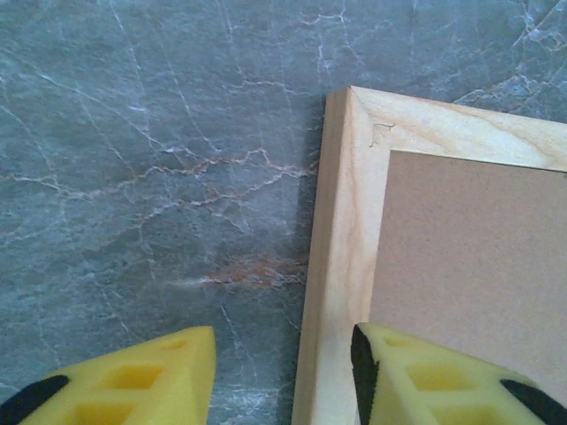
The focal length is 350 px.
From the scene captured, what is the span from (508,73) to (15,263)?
0.539 ft

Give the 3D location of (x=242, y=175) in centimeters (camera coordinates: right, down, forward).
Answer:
(-1.1, -1.1, 10.1)

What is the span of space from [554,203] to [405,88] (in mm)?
80

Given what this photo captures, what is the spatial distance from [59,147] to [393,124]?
88mm

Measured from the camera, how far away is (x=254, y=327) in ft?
0.356

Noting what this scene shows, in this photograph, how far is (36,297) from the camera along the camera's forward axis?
0.091 metres

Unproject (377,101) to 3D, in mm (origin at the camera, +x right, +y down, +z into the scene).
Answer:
(27, -30, 93)

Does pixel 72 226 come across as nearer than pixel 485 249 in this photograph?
Yes

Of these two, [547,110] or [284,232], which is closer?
[284,232]

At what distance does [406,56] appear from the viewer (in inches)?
4.34

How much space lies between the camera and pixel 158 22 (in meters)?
0.090

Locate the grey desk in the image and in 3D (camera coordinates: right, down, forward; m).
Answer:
(134,177), at (-0.039, -0.010, 0.093)

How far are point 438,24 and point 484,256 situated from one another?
0.083m

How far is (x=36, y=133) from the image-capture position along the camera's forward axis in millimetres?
85

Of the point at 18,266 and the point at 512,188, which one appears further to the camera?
the point at 512,188

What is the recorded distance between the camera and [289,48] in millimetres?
100

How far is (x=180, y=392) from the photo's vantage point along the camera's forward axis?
6.6 cm

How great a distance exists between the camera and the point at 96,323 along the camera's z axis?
0.096 metres
